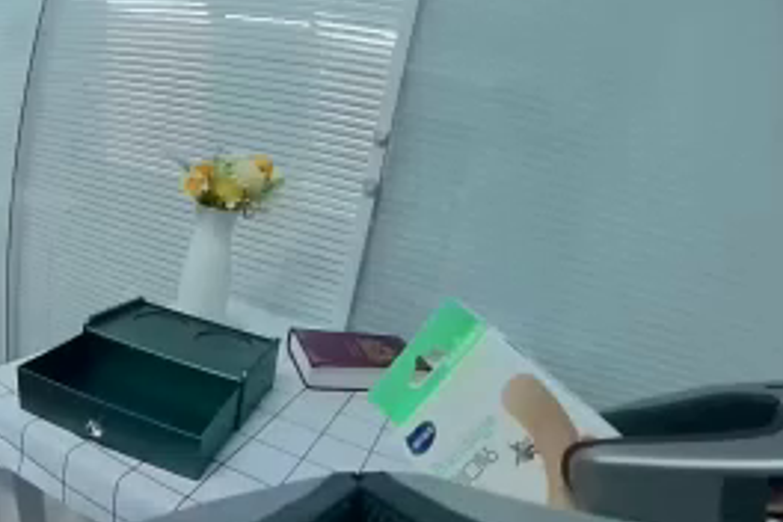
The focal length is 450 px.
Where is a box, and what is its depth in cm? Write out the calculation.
Location: (478, 416)
Opposite edges: (402, 356), (564, 487)
Size in the image = √((564 - 402)² + (487 - 356)²) = 208 px
Physical size ≈ 9.1 cm
Depth = focal length · physical size / size in the image = 450 · 9.1 / 208 = 19.7 cm
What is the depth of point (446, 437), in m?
0.19
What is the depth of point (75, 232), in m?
1.17
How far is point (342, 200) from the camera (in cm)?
97.0
